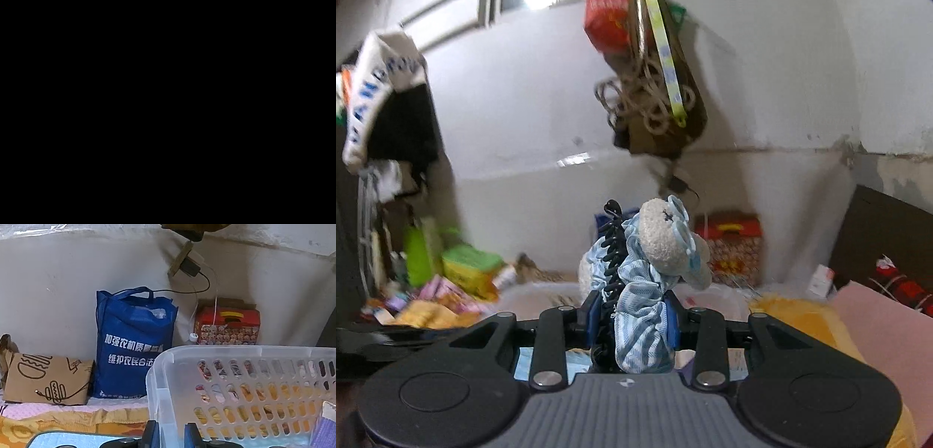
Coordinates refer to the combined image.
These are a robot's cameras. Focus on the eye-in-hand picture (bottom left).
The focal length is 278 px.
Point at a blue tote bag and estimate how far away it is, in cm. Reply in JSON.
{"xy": [130, 344], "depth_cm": 82.5}
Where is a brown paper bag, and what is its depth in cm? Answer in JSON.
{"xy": [47, 379], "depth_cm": 85.5}
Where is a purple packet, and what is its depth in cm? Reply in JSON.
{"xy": [329, 429], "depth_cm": 26.0}
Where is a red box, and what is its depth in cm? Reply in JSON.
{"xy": [226, 326], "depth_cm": 99.8}
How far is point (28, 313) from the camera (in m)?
0.825
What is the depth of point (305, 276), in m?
1.039
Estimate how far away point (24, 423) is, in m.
0.642
